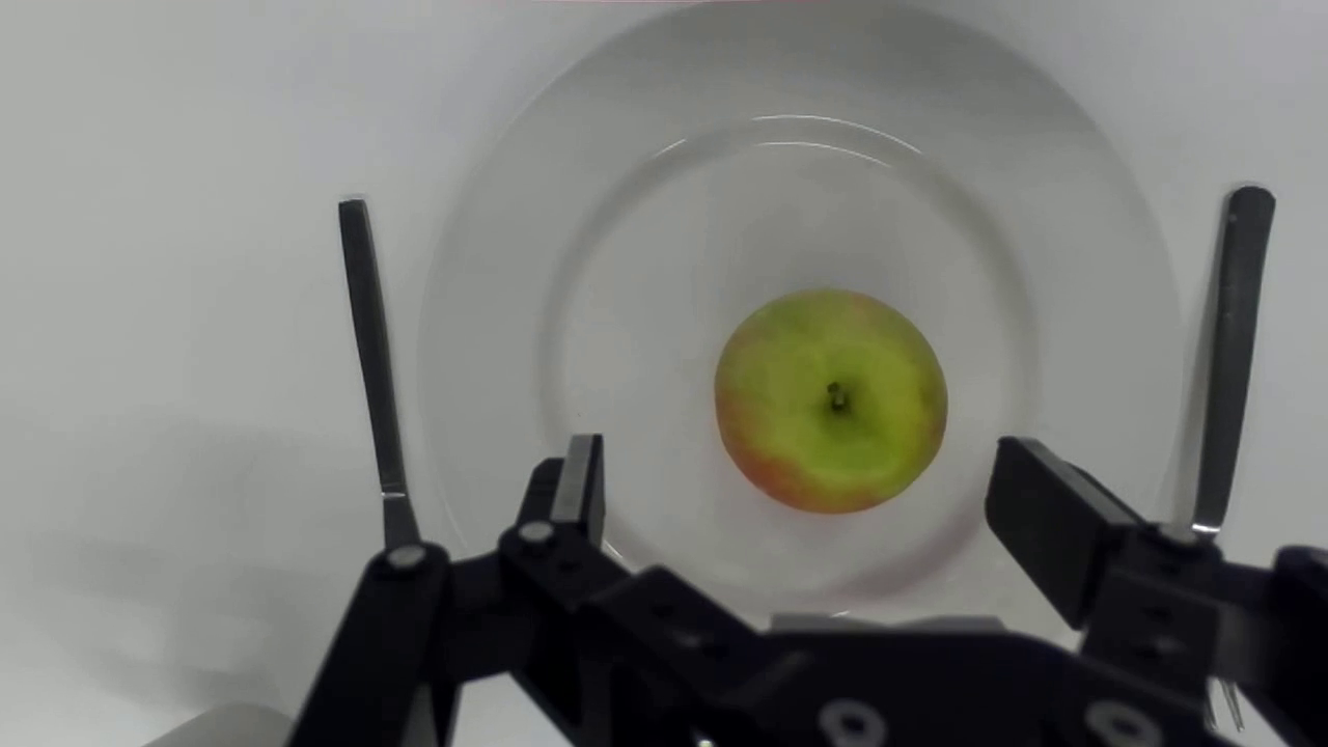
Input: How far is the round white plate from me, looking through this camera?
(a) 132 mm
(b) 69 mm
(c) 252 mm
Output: c
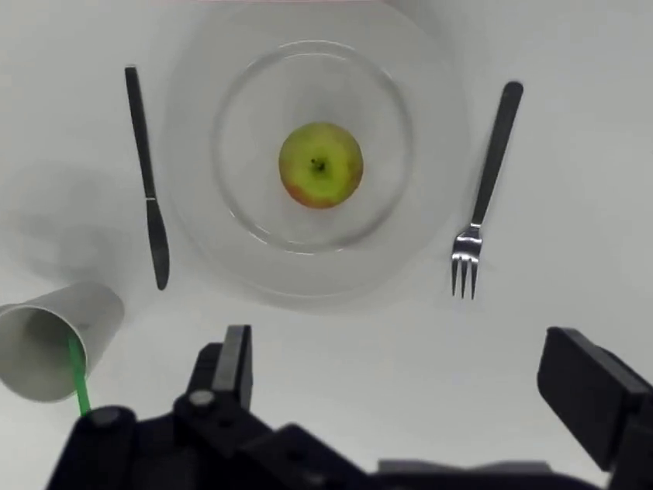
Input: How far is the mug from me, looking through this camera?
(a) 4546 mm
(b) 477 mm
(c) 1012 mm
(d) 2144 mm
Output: b
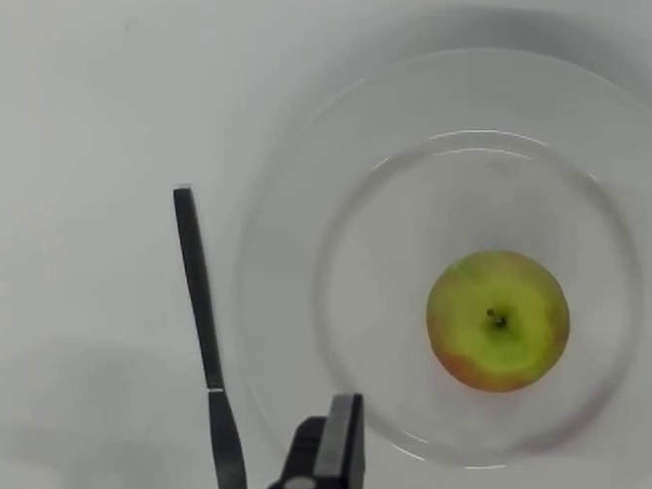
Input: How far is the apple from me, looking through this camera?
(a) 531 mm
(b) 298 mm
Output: b
